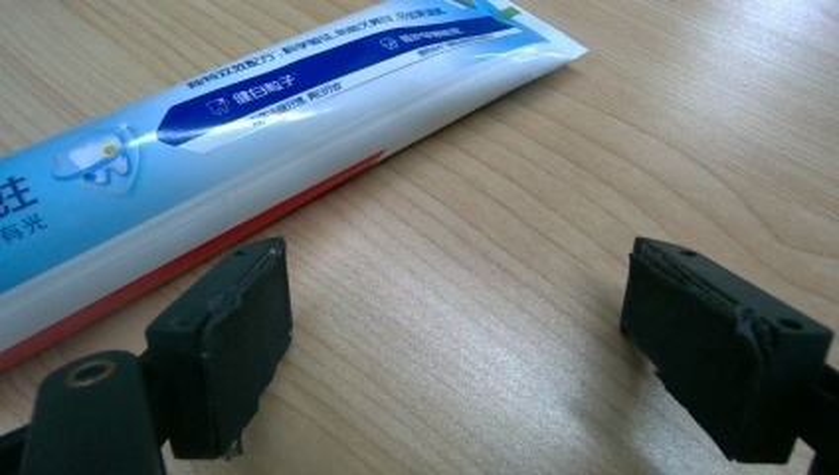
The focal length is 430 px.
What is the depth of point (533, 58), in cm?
13.2
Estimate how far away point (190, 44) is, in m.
0.154
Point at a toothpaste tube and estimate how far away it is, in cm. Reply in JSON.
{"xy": [248, 139], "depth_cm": 9.7}
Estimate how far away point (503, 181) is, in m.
0.124
